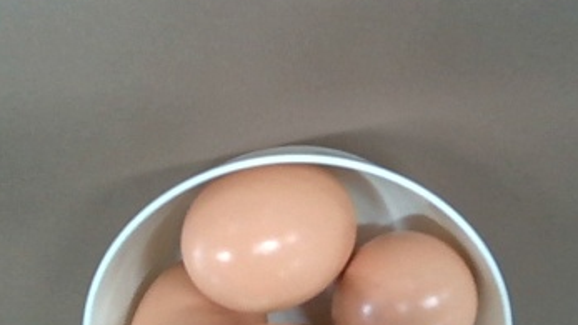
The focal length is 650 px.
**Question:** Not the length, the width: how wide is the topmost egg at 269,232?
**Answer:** 45 millimetres.

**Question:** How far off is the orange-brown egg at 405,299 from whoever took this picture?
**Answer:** 173 millimetres.

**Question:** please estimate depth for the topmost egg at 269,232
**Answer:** 162 millimetres.

